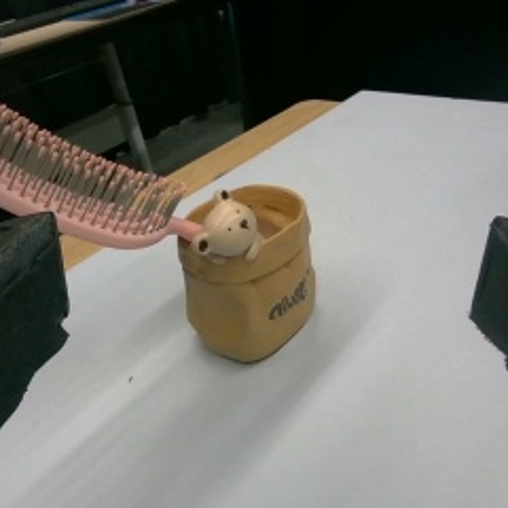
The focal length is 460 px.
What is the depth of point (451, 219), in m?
0.359
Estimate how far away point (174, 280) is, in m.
0.355
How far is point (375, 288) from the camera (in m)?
0.309
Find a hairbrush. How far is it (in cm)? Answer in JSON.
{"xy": [28, 159], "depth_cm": 17.4}
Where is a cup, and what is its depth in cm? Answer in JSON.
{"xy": [250, 278], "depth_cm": 24.0}
